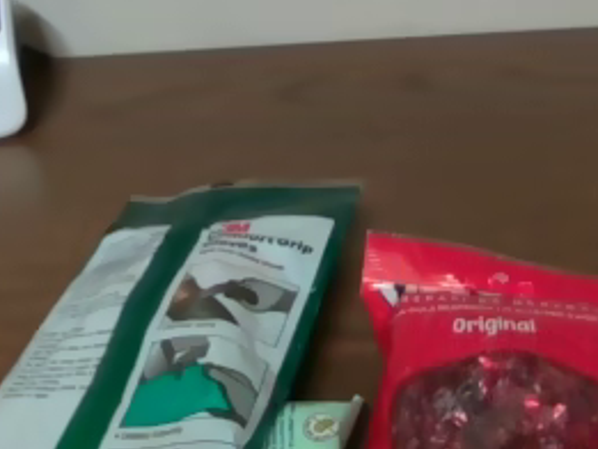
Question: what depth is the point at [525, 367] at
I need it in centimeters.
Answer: 27.2 centimeters

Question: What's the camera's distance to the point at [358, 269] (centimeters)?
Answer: 37.6 centimeters

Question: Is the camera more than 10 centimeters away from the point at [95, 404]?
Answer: Yes

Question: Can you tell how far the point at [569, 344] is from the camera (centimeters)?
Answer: 27.8 centimeters

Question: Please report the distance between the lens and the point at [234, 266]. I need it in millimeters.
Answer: 324 millimeters

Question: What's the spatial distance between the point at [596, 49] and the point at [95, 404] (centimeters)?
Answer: 46.9 centimeters

